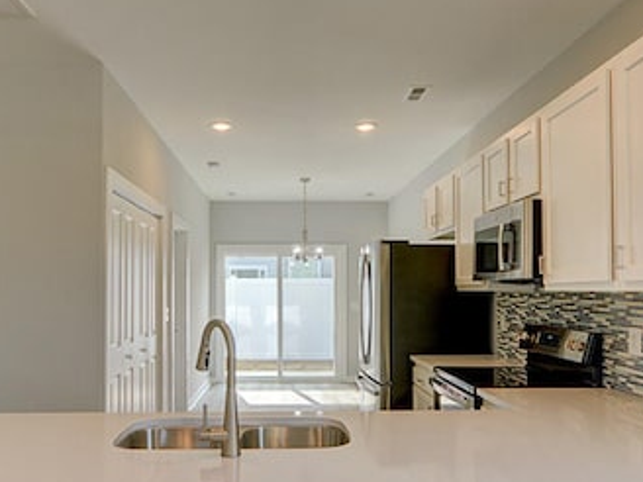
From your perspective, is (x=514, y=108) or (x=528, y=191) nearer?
(x=528, y=191)

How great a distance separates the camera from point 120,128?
354cm

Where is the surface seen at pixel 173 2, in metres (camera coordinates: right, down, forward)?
(-0.64, -1.02, 2.52)

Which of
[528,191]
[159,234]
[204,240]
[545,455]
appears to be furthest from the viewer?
[204,240]

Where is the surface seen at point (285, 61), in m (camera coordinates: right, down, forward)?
(-0.20, -0.97, 3.20)

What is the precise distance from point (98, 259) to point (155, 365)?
1.68m

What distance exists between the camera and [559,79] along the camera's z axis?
10.5 feet

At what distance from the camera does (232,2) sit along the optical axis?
2.53 meters

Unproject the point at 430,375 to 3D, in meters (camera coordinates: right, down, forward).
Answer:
(0.66, 0.83, 3.59)

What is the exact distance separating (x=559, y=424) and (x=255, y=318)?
6.42 m

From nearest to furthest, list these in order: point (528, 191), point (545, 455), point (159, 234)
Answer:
1. point (545, 455)
2. point (528, 191)
3. point (159, 234)

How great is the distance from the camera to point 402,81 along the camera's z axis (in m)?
3.54

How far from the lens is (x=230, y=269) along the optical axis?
26.8ft

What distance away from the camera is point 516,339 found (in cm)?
385

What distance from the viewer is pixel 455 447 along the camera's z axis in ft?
5.41

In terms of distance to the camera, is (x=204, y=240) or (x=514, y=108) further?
(x=204, y=240)

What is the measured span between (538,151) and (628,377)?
3.43 feet

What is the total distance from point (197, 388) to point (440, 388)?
4.52 metres

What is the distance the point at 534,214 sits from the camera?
2607 mm

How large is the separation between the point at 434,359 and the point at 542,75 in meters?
1.87

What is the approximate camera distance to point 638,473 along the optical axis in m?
1.42

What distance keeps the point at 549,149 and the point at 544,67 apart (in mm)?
1067

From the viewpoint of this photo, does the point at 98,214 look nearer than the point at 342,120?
Yes
